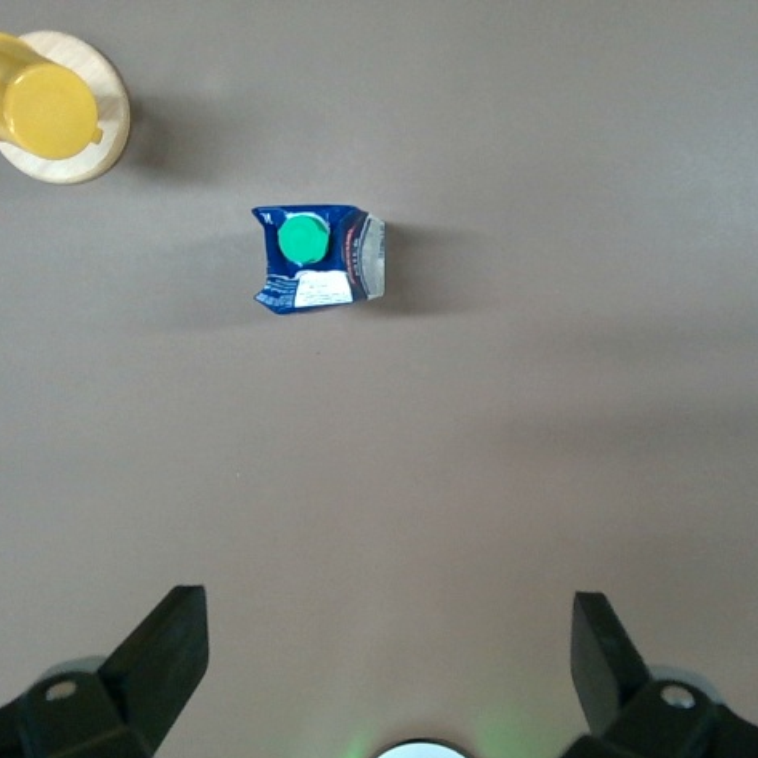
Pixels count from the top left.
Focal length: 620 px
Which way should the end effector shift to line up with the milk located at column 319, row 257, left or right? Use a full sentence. Horizontally, the milk located at column 319, row 257 is offset from the gripper to the left.
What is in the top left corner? It is a yellow object on a round, pale wooden base.
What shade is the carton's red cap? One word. Green
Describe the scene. A gripper's two dark fingers reach in from the bottom over a plain grey-brown surface. A small carton with a screw cap stands above the middle, and another item on a round wooden disc is partly cut off at the left edge.
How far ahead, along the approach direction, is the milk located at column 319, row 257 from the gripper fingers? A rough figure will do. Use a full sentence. Measured along the approach axis, the fingertips are short of the milk located at column 319, row 257 by 253 millimetres.
